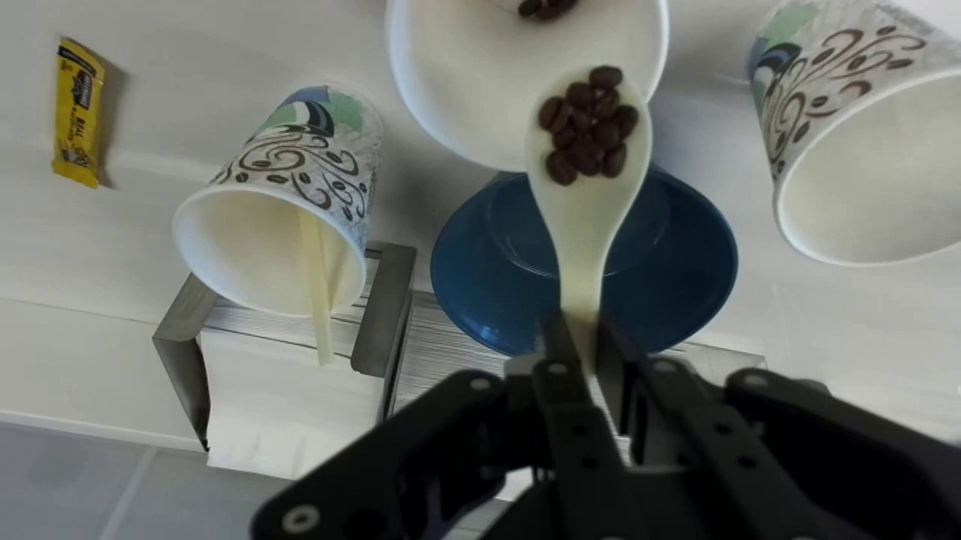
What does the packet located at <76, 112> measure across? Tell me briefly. My estimate is 3 cm.
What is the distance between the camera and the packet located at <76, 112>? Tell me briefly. 33 cm.
